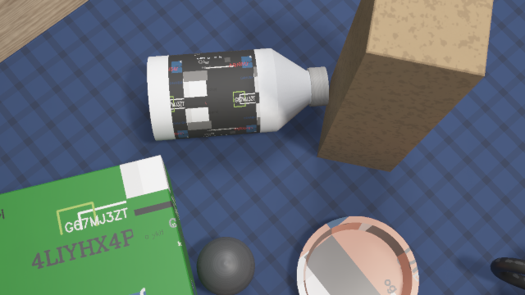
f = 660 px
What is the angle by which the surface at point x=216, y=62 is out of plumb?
about 63°
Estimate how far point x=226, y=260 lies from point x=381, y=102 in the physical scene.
about 0.16 meters
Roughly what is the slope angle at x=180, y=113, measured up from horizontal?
about 42°
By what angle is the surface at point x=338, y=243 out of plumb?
about 90°
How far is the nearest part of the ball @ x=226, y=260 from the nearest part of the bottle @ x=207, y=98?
about 0.08 meters
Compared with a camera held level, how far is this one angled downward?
about 74°
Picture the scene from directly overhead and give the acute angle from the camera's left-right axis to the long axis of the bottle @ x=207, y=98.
about 5°
